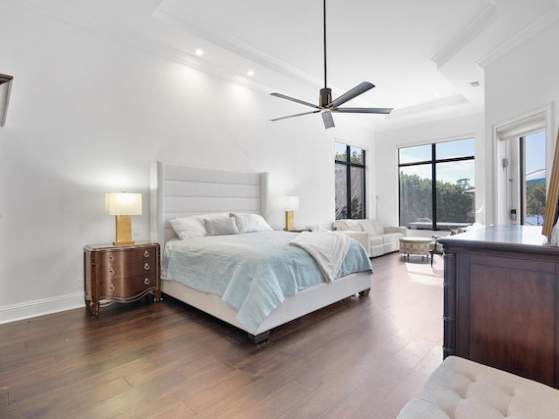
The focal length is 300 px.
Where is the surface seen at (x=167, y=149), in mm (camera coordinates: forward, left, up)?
(4091, 1546, 825)

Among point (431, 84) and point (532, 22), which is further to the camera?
point (431, 84)

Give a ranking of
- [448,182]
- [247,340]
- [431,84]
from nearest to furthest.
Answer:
[247,340] < [431,84] < [448,182]

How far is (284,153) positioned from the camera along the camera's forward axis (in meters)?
5.81

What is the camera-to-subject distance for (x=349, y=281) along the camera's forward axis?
3.50m

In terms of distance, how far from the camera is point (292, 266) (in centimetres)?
276

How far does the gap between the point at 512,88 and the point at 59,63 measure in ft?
17.8

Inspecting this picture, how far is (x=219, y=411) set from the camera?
164 centimetres

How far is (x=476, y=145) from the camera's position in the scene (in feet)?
21.8

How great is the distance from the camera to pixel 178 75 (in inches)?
165

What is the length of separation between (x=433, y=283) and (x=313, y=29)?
383 centimetres

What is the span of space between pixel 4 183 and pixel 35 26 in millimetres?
1672

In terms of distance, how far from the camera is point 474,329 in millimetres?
1634

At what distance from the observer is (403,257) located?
6.44 metres

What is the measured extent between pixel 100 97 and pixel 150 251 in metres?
1.92

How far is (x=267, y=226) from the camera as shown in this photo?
15.3 feet

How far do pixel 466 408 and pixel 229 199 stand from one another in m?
3.99

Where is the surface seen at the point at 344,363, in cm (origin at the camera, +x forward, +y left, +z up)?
(216, -46, -111)

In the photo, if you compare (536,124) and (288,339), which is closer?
(288,339)

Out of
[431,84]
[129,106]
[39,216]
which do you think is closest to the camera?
[39,216]

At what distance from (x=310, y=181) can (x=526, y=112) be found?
3586mm

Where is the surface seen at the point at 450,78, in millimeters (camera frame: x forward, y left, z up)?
(5050, -2836, 2186)

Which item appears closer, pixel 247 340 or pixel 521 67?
pixel 247 340
